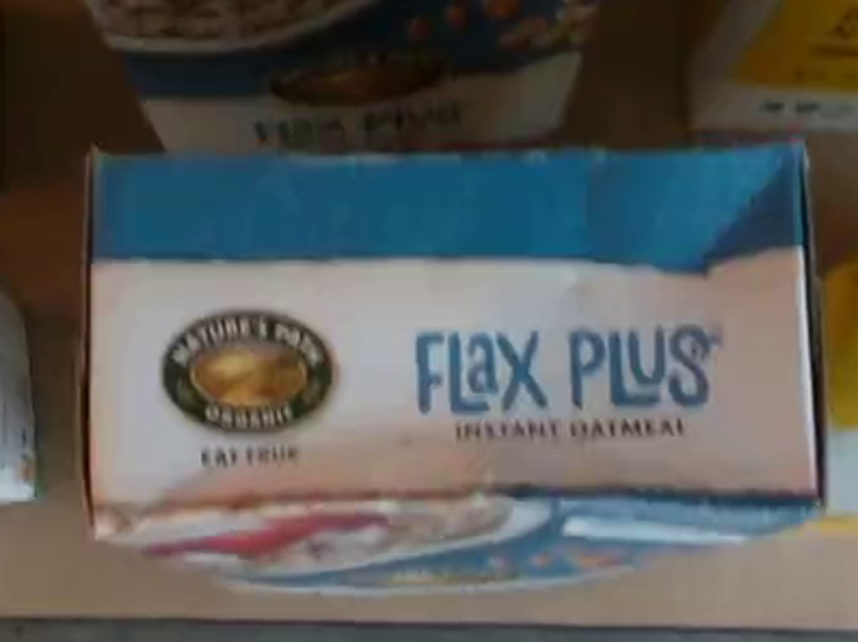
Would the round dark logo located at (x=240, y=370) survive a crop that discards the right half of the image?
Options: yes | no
yes
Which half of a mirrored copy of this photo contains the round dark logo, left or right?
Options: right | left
right
